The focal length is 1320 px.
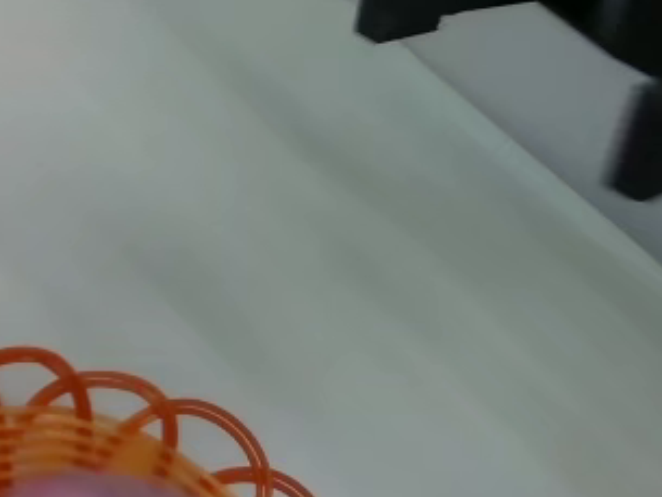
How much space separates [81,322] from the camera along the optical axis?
0.439m

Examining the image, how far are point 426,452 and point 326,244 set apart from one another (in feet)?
0.431

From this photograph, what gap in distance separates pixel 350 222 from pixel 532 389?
0.117 metres

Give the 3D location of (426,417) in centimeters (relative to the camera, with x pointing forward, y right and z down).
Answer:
(52.5, 3.8, 6.7)

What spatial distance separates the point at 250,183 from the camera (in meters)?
0.604

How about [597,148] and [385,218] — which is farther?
[597,148]

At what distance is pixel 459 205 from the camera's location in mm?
744

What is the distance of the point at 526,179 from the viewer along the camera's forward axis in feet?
2.800

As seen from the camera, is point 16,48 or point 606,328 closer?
point 16,48

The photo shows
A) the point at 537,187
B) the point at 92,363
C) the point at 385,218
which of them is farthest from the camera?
the point at 537,187

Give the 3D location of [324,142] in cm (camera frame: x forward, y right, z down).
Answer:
(70.2, -0.3, -5.7)

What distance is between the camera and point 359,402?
0.503m

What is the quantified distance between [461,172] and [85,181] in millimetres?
326

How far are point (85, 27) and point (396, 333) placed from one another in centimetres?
21.6

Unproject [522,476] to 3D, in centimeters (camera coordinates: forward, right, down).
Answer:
(53.3, 7.7, 9.2)

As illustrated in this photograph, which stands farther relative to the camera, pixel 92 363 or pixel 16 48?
pixel 16 48

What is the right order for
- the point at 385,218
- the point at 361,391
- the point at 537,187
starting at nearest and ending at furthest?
the point at 361,391, the point at 385,218, the point at 537,187

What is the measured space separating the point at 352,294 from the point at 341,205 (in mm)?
82

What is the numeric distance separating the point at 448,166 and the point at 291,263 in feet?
0.801

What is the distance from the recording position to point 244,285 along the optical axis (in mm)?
524

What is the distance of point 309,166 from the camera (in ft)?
2.167

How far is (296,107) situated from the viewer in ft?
2.353

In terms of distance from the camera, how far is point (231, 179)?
596mm
